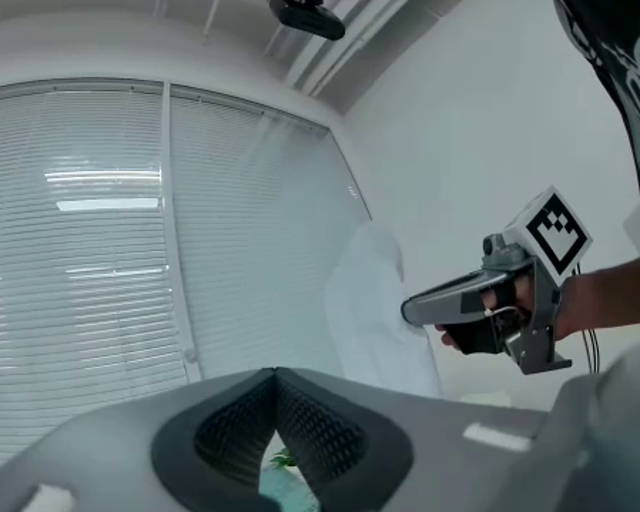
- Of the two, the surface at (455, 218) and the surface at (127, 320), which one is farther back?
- The surface at (455, 218)
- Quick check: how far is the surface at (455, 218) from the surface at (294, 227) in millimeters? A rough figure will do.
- 916 mm
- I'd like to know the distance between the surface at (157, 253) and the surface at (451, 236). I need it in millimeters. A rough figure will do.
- 1376 mm
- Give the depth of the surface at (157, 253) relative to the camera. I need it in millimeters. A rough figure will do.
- 506 mm
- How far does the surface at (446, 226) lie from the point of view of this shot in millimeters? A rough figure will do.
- 1183 mm
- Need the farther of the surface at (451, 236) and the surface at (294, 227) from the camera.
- The surface at (451, 236)
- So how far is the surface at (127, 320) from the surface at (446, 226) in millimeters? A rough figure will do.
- 1483 mm
